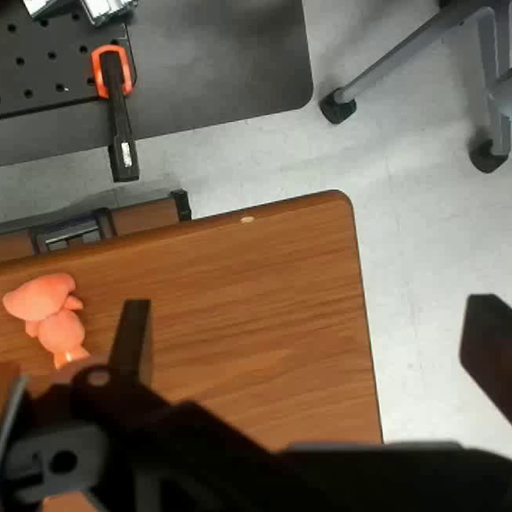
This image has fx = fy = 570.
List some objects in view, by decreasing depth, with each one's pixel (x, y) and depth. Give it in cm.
orange and black clamp: [112, 70]; 44.2 cm
orange toy figurine: [46, 305]; 42.4 cm

